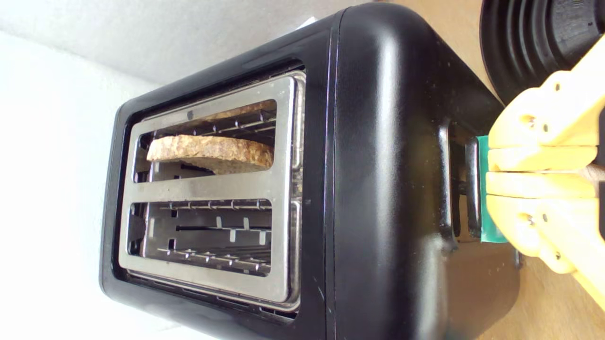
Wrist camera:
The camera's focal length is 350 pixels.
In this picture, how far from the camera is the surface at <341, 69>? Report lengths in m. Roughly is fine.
0.24 m

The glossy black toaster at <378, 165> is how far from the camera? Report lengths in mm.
212 mm

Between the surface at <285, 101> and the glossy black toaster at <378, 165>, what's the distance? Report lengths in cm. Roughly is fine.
10 cm

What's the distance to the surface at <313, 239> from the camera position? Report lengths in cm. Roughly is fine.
24 cm

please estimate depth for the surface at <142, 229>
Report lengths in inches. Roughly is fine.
17 in

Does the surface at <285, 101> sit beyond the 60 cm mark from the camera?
No

